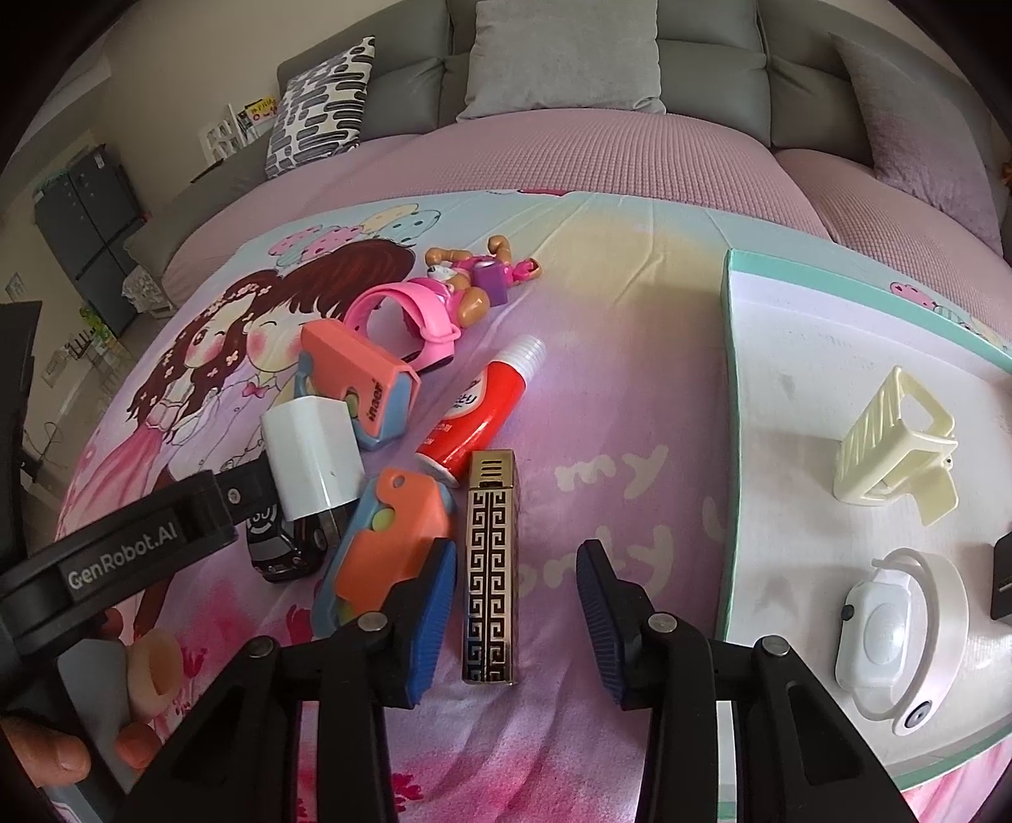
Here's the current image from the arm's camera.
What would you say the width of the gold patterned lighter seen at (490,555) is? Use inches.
0.6 inches.
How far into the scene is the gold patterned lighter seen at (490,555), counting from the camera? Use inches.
4.7 inches.
